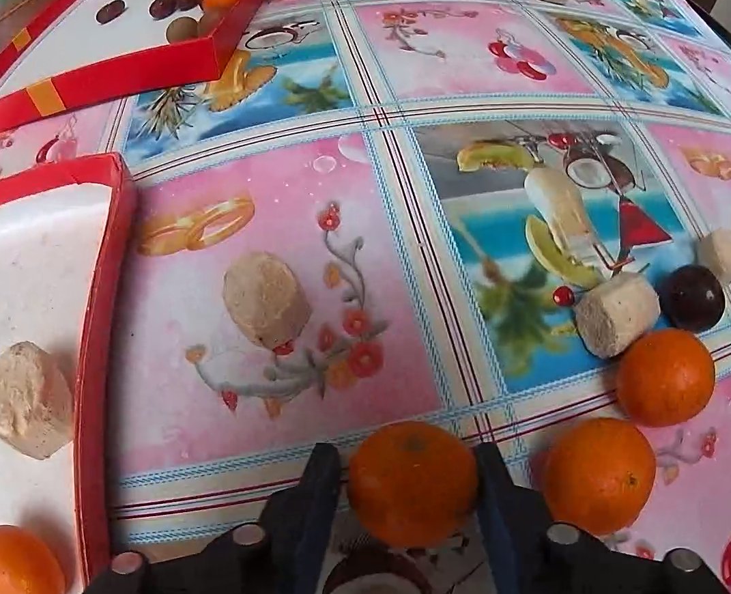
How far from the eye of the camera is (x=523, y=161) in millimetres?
178

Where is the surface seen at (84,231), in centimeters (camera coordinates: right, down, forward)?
(-13.0, -3.4, 16.2)

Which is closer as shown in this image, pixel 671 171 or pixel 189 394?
pixel 189 394

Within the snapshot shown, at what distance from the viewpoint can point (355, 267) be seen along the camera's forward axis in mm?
154

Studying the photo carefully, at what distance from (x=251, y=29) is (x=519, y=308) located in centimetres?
25.6

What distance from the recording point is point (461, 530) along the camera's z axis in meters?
0.112

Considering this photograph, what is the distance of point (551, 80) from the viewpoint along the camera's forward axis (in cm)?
21.1

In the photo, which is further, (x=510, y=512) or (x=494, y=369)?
(x=494, y=369)

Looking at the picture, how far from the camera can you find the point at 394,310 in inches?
5.75

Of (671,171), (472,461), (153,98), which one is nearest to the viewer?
(472,461)

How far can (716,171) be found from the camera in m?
0.187

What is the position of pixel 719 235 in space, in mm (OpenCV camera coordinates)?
(160, -34, 141)

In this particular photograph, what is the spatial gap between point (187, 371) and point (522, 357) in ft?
0.386

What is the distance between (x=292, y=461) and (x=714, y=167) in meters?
0.284

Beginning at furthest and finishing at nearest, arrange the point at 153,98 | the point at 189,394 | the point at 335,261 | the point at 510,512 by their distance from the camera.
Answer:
the point at 153,98
the point at 335,261
the point at 189,394
the point at 510,512

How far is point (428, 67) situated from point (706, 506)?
0.831ft

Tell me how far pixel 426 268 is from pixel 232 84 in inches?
6.29

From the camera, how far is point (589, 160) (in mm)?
180

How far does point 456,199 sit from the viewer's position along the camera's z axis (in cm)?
16.7

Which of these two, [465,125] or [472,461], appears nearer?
[472,461]

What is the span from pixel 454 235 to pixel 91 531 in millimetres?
164

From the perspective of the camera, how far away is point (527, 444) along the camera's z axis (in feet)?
0.406

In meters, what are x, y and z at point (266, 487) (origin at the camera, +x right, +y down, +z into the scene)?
(-0.032, 0.059, 0.120)
